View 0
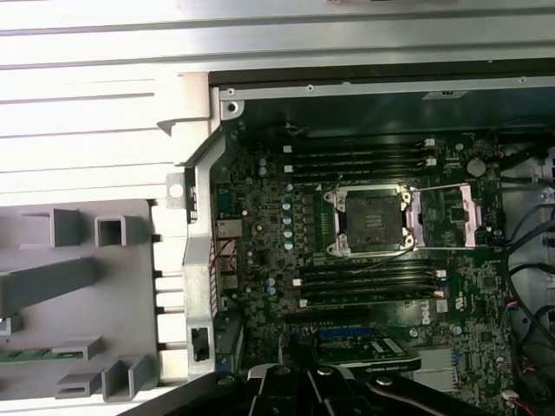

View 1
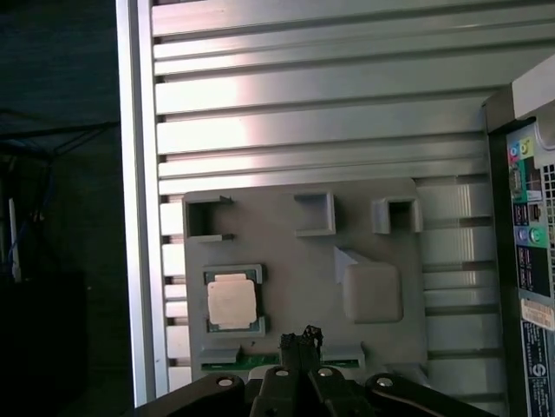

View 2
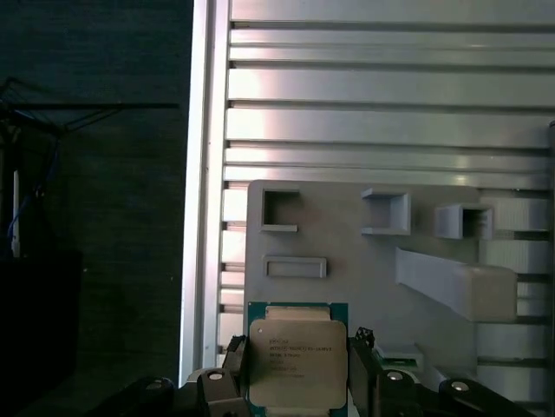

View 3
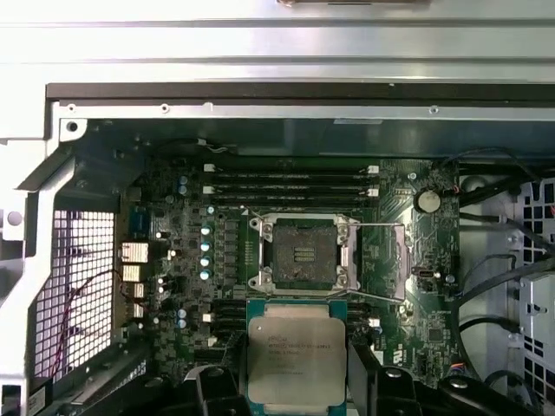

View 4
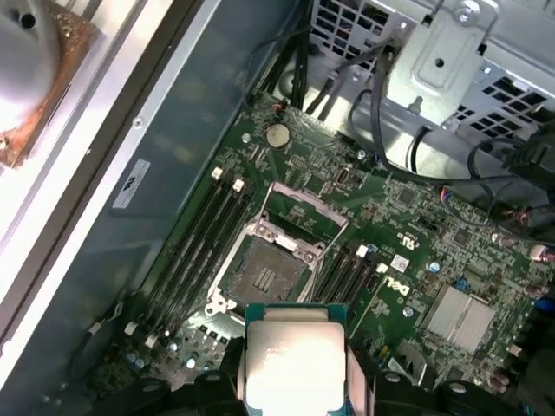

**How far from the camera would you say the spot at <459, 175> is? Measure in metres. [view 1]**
0.314

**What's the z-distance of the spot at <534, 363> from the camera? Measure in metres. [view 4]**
0.277

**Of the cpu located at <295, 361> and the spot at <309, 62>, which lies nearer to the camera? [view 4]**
cpu located at <295, 361>

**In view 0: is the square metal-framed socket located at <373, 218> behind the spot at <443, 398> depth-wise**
Yes.

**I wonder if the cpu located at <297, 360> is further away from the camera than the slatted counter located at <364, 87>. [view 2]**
No.

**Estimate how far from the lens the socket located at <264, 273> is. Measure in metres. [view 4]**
0.296

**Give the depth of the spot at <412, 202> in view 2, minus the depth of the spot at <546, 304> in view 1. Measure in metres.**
0.065

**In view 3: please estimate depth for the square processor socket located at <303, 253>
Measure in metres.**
0.320

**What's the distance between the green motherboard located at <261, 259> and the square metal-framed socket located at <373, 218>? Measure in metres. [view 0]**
0.125

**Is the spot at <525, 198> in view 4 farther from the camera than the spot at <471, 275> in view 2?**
Yes.

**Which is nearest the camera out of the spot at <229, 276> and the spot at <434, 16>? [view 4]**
spot at <434, 16>

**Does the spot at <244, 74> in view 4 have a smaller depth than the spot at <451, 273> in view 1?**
Yes.

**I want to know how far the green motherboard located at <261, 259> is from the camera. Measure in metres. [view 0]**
0.356

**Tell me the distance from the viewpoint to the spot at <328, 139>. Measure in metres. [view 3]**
0.262

